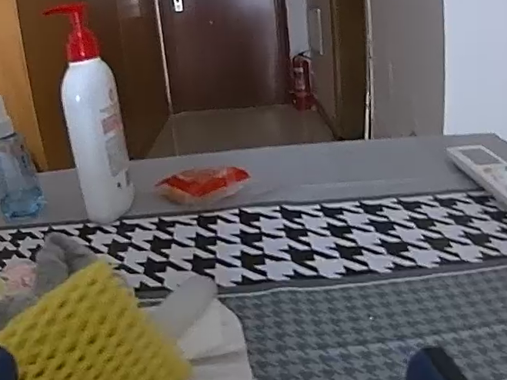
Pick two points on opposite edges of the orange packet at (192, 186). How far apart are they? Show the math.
Real size ~ 8.7 cm
Endpoints: (159, 191), (248, 178)
Size in the image = sqrt((248 - 159)**2 + (191 - 178)**2) = 90 px
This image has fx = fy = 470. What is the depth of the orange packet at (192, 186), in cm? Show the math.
Distance = focal length * real size / size in the image = 470 * 8.7 / 90 = 45.4 cm
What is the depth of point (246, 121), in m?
3.495
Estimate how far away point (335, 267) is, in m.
0.319
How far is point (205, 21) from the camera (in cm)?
359.2
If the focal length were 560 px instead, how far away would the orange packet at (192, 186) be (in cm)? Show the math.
Distance = focal length * real size / size in the image = 560 * 8.7 / 90 = 54.1 cm
